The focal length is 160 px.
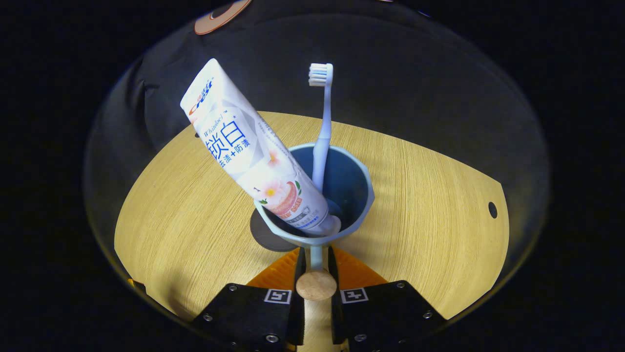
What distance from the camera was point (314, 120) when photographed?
28.6cm

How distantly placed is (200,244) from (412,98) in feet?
1.223

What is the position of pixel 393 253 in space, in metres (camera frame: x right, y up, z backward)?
(0.090, -0.094, -0.140)

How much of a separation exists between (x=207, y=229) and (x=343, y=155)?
0.596 ft

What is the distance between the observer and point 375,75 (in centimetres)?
16.3

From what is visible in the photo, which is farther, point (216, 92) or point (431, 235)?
point (431, 235)

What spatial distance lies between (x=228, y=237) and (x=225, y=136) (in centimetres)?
14.0

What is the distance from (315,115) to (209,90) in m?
0.256

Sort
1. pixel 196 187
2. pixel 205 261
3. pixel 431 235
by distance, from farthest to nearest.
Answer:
pixel 196 187 → pixel 431 235 → pixel 205 261

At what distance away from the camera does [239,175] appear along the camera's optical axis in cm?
7.0

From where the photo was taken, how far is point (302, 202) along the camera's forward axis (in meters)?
0.087

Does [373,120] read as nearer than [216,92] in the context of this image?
No

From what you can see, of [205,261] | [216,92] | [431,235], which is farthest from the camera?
[431,235]

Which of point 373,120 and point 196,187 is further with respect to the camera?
point 373,120

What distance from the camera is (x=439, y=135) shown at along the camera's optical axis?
7.96 inches

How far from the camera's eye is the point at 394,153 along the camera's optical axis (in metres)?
0.231

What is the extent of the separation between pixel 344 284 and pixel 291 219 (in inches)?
2.25

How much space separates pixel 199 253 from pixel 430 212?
306mm

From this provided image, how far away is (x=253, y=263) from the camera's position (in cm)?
13.3

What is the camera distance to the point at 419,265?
0.416 feet

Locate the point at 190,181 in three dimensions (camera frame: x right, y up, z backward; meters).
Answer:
(-0.199, -0.002, -0.192)

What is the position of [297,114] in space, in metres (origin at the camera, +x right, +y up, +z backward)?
(-0.034, 0.153, -0.294)

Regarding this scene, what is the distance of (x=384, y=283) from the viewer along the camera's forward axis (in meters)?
0.063
